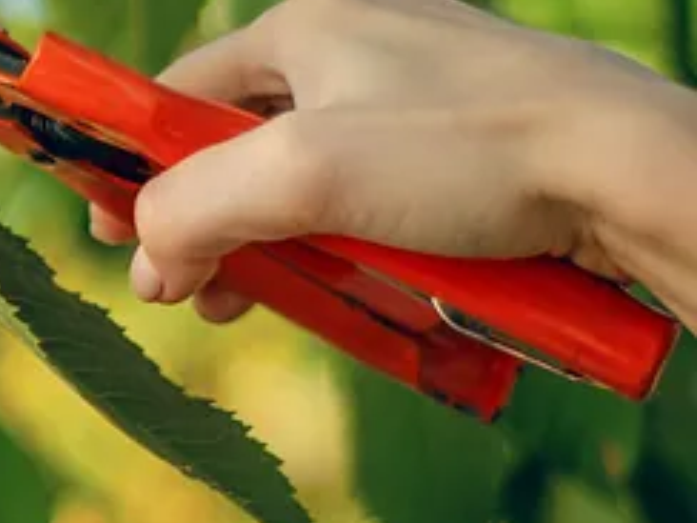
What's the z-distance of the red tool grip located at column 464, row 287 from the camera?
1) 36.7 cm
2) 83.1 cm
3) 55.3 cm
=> 3) 55.3 cm
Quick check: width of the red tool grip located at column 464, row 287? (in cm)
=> 1.9 cm
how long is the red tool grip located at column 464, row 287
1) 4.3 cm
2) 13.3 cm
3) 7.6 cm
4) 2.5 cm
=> 2) 13.3 cm
